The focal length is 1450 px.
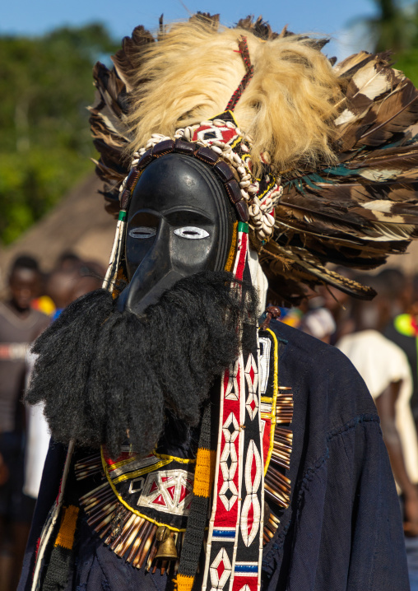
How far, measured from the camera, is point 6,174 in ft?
206

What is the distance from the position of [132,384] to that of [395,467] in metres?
8.44

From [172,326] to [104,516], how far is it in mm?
682

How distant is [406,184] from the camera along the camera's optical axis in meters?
4.64

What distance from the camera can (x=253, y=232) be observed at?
4281mm

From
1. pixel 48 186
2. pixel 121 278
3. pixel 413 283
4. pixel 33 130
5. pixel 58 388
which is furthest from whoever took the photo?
pixel 33 130

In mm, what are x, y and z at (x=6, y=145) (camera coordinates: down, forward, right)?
(-7920, 76687, -10654)

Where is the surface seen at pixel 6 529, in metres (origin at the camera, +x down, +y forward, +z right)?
(1.59, 9.90, -1.38)

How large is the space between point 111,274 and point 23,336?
6.49 metres

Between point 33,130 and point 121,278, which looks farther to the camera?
point 33,130

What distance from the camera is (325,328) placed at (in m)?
14.4

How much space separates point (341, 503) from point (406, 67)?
15.2 meters

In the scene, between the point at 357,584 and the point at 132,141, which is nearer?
the point at 357,584

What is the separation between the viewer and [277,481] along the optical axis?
3904mm

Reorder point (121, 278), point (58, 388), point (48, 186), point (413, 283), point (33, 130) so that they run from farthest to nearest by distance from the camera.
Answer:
1. point (33, 130)
2. point (48, 186)
3. point (413, 283)
4. point (121, 278)
5. point (58, 388)

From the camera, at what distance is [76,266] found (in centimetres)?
1206

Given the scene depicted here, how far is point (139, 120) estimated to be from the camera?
4.66 metres

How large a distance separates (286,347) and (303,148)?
590mm

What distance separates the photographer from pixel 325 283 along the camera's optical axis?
5.17 metres

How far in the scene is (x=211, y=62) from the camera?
452 cm

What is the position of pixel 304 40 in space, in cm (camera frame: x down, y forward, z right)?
(-84, 478, 31)

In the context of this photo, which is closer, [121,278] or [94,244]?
[121,278]

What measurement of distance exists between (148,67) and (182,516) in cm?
162
